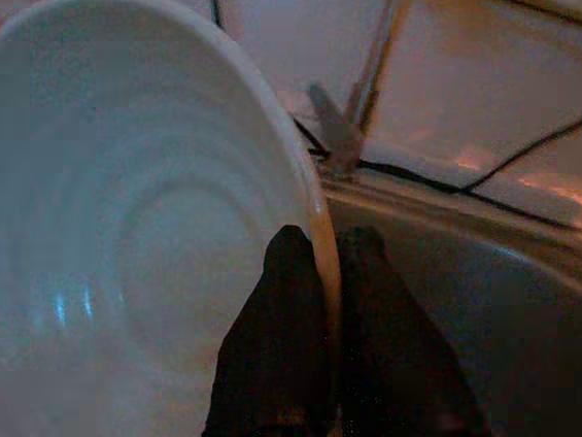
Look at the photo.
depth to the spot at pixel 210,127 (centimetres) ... 12.2
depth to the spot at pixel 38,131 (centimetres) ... 14.2
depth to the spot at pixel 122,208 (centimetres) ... 15.1
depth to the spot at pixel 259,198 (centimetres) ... 11.9
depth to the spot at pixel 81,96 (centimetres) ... 13.6
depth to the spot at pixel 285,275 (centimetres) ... 7.1
